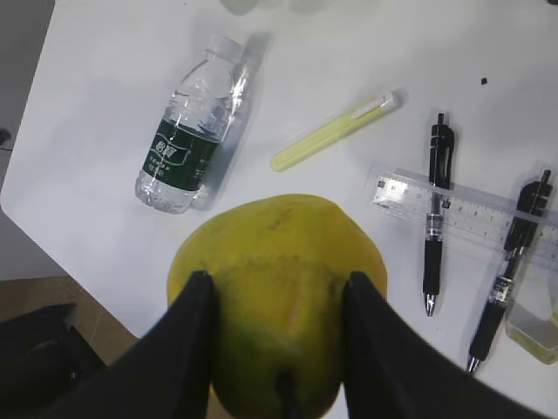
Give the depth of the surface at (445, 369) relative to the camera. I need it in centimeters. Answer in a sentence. Looking through the camera, the surface at (445, 369) is about 7.2 centimeters away.
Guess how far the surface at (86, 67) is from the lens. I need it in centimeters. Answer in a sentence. The surface at (86, 67) appears at a camera distance of 61.8 centimeters.
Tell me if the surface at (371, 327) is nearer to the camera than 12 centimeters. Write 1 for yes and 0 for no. 1
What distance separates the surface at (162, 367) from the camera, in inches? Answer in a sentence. Relative to the camera, the surface at (162, 367) sits at a depth of 2.9 inches.
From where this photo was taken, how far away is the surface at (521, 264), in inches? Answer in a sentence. In camera coordinates, the surface at (521, 264) has a depth of 11.2 inches.
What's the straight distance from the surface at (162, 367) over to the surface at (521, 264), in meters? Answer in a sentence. The surface at (162, 367) and the surface at (521, 264) sit about 0.277 meters from each other.
